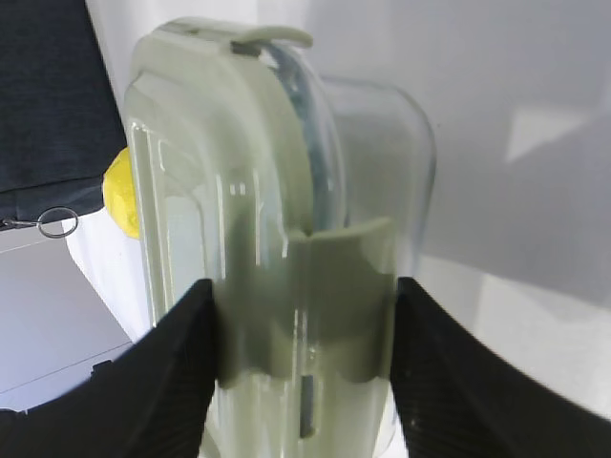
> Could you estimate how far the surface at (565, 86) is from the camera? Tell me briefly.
It's about 0.096 m away.
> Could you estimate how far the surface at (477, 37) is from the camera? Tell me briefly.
It's about 0.109 m away.
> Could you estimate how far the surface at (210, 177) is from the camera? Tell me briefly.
It's about 0.098 m away.
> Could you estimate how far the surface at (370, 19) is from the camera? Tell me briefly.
It's about 0.135 m away.
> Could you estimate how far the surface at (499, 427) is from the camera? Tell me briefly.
It's about 0.061 m away.
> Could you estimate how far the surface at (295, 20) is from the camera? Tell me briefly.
It's about 0.163 m away.
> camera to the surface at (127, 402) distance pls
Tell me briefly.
That's 0.068 m.
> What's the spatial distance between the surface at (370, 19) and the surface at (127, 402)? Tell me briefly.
Somewhere around 0.115 m.
